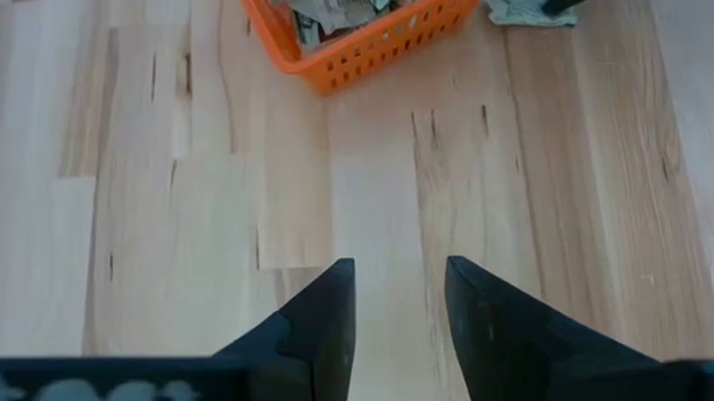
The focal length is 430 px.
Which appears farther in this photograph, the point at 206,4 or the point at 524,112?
the point at 206,4

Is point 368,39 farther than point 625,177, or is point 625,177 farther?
point 625,177

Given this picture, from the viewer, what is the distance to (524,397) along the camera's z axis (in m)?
0.065

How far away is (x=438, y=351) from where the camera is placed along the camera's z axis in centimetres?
20.0

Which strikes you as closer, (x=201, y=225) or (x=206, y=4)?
(x=201, y=225)

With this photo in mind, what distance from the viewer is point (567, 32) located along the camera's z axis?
0.226 metres

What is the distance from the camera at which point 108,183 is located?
0.237 meters

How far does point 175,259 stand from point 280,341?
18.0 cm

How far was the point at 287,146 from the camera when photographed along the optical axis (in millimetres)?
230

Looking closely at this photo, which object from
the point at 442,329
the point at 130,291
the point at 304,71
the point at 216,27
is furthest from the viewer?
the point at 216,27

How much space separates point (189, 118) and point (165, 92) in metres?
0.023

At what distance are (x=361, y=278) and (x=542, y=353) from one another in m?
0.153

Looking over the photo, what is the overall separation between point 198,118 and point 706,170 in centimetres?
26.2

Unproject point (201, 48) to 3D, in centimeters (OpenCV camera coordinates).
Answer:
(-9.0, -8.7, 24.8)

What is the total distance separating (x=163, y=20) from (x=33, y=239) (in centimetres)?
14.3

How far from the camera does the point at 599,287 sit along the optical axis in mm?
198

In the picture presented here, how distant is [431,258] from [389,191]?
0.039 meters

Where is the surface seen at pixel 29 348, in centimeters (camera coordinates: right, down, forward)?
(-16.9, 7.6, 22.2)

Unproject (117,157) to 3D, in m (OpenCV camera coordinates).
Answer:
(-0.133, -0.024, 0.240)

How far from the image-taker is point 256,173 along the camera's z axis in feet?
0.750

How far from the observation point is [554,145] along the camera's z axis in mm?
214

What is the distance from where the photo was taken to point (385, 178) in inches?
8.67

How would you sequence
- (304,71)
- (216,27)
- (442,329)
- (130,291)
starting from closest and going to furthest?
(304,71) → (442,329) → (130,291) → (216,27)
